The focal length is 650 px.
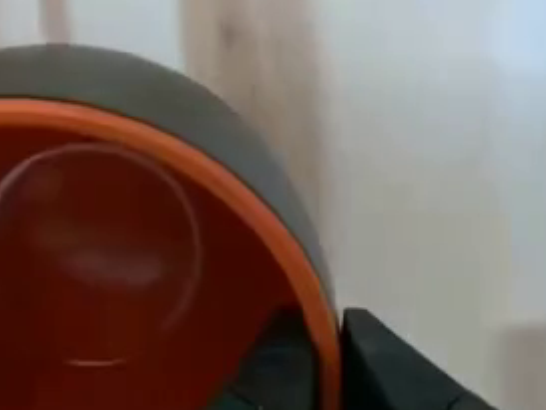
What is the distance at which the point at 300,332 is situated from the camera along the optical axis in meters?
0.09

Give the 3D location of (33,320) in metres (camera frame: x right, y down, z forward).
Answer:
(-0.054, 0.026, 0.145)

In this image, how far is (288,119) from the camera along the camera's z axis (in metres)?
0.20

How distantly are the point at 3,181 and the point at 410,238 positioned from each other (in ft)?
0.39

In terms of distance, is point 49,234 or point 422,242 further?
point 422,242

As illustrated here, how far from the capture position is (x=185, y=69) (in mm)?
201

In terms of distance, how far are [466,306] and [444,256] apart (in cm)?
1.7

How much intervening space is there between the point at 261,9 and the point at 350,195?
0.204 ft

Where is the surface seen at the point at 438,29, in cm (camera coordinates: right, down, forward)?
(4.8, -5.1, 19.2)

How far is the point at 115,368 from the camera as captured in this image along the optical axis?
14.7 cm

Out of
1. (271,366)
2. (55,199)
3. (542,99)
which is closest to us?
(271,366)

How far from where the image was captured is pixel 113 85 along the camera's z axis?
9.4cm

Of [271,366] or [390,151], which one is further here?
[390,151]

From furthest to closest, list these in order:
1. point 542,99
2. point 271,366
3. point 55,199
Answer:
1. point 542,99
2. point 55,199
3. point 271,366

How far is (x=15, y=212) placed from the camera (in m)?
0.14

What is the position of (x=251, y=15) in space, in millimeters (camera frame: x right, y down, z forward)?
(-7, -57, 198)

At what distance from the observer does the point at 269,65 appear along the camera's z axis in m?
0.20

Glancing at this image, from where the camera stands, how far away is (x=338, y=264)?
0.662 ft

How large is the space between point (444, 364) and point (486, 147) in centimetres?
6.7

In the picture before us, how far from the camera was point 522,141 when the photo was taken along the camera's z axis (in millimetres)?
192

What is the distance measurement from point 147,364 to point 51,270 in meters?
0.03

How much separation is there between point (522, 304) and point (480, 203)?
33 millimetres

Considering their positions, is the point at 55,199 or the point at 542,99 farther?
the point at 542,99
